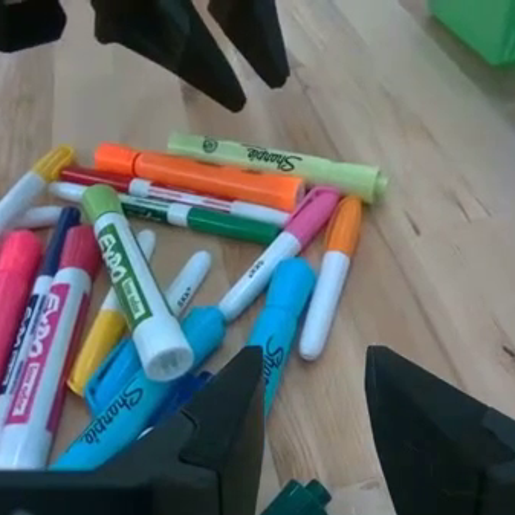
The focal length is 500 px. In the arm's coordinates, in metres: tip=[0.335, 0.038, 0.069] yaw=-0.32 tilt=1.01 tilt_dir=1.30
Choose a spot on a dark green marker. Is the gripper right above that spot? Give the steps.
Dark green marker: pixel (297, 512)
Spot straight below the gripper: (318, 475)
Error right in the picture ~ -0.007 m
Error up in the picture ~ -0.016 m
Picture right, in the arm's axes = (cos(yaw), sin(yaw)) = (cos(-0.32), sin(-0.32)) = (0.949, -0.315)
Picture up, in the arm's axes = (-sin(yaw), cos(yaw)) = (0.315, 0.949)
Move = error right * picture right + error up * picture up = -0.007 * (0.949, -0.315) + (-0.016) * (0.315, 0.949) = (-0.012, -0.013) m
Goal = tip + move = (0.335, 0.038) + (-0.012, -0.013) = (0.323, 0.025) m
Length of the move = sqrt((-0.012)**2 + (-0.013)**2) = 0.018 m
Lined up (within 0.02 m)? 0.018 < 0.02, so yes
